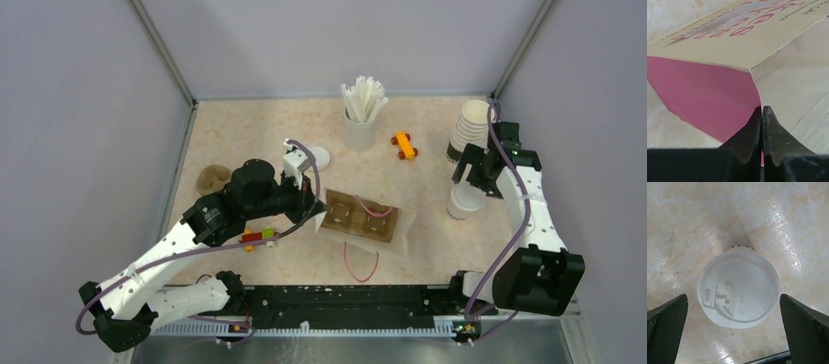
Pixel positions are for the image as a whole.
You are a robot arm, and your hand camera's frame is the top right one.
**Question:** Please report the distance between the lens and the spot at pixel (670,124). (Unit: inches) Number only.
**Answer:** 15.3

**Question:** Need depth of the spot at pixel (749,133) from the camera. (Unit: inches) Number only.
**Answer:** 3.8

**Question:** What's the camera's distance to the spot at pixel (677,122)? (Unit: inches) Number only.
**Answer:** 15.4

**Question:** Could you estimate how far the spot at pixel (761,43) is from the camera? (Unit: inches) Number only.
**Answer:** 5.6

**Question:** Between the spot at pixel (736,103) and the spot at pixel (773,117), which is at greater depth?
**Answer:** spot at pixel (736,103)

